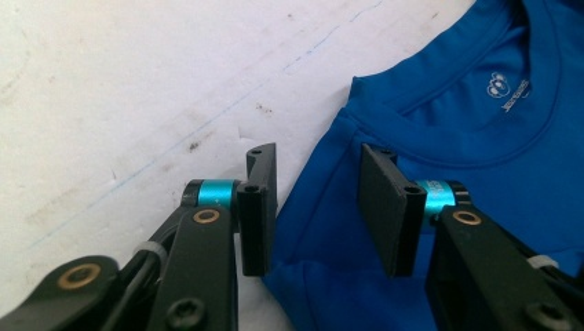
> which is nearer, pixel [109, 133] or pixel [190, 29]
Use a full sentence.
The nearer to the camera, of pixel [109, 133] and pixel [190, 29], is pixel [109, 133].
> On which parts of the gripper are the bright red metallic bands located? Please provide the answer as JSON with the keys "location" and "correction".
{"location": "behind the finger pads, one on each side", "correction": "The metallic bands are turquoise, not red."}
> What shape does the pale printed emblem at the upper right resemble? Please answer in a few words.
A flower
> I want to know how far the shirt at [474, 159] is from the camera. In inches, please. Use a full sentence.
The range from the camera to the shirt at [474, 159] is 4.8 inches.
> Could you estimate how far pixel [165, 207] is from the camera? In inches, please. Use a full sentence.
The estimated depth of pixel [165, 207] from the camera is 4.1 inches.
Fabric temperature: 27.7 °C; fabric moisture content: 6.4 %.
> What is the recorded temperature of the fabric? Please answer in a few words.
27.7 °C
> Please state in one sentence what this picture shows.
A black two-fingered gripper is positioned over the collar area of a blue shirt lying on a marked white surface.
> From where this photo was taken, how far away is pixel [143, 133]? In inches, please. Use a full sentence.
Along the camera's viewing axis, pixel [143, 133] is 4.5 inches out.
